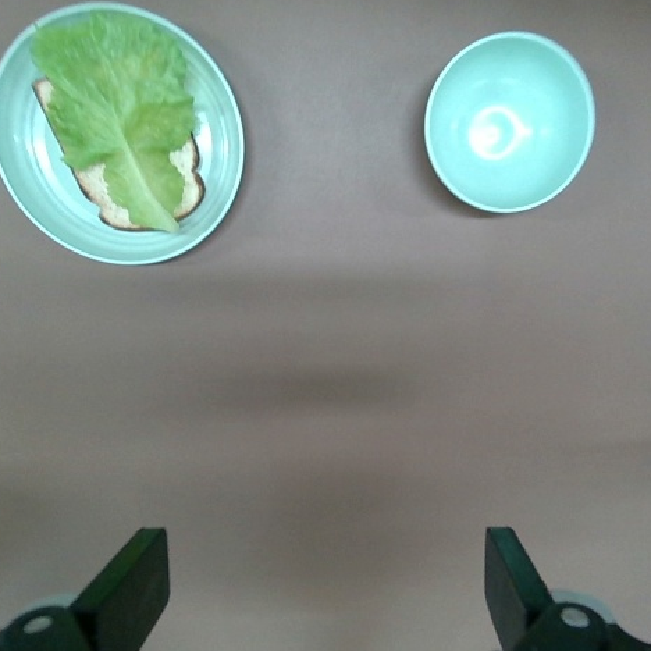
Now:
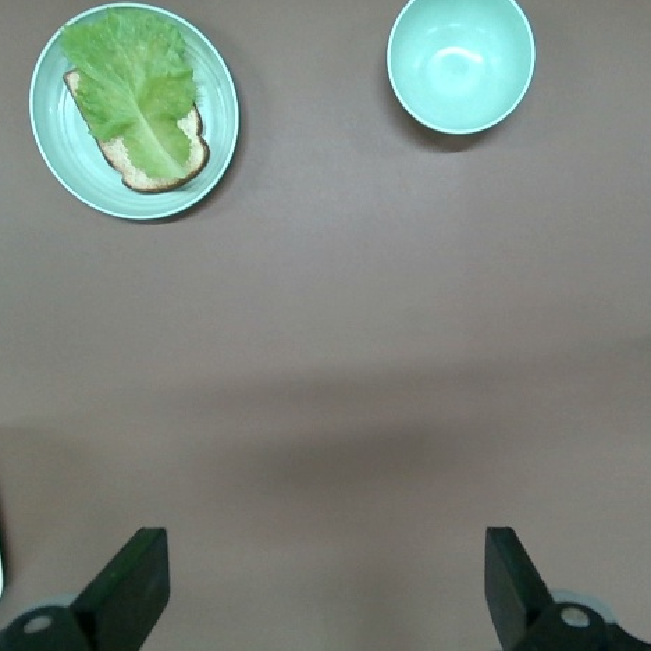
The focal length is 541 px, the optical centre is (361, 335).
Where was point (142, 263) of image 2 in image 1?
[117, 307]
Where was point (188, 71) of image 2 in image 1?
[188, 99]
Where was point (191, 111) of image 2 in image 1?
[187, 144]
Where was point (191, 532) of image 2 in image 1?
hidden
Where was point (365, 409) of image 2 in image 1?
[353, 479]
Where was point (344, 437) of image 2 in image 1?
[327, 505]
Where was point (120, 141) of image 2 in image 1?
[99, 169]
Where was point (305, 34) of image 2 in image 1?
[329, 64]
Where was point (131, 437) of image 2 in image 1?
[94, 489]
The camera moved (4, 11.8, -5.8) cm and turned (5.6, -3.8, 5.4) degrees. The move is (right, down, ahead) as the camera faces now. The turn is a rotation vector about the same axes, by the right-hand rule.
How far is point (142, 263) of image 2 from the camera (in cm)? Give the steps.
In image 1: (117, 307)
Lens distortion: small
With the camera's turn undone = (117, 307) rotated by (-5.6, 3.8, -5.4) degrees = (160, 381)
Shift in y = 381 - 263 = 118 px
Pixels from centre = 381 - 335 = 46 px
Depth = (focal length * move down - pixels from centre * move ahead) / shift = (541 * 11.8 - 46 * (-5.8)) / 118 = (6383.8 - (-266.8)) / 118 = 6650.6 / 118 = 56.4 cm
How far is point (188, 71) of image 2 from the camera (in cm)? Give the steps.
In image 1: (188, 99)
Lens distortion: small
With the camera's turn undone = (188, 99) rotated by (-5.6, 3.8, -5.4) degrees = (214, 178)
Shift in y = 178 - 71 = 107 px
Pixels from centre = 178 - 335 = -157 px
Depth = (focal length * move down - pixels from centre * move ahead) / shift = (541 * 11.8 - (-157) * (-5.8)) / 107 = (6383.8 - 910.6) / 107 = 5473.2 / 107 = 51.2 cm
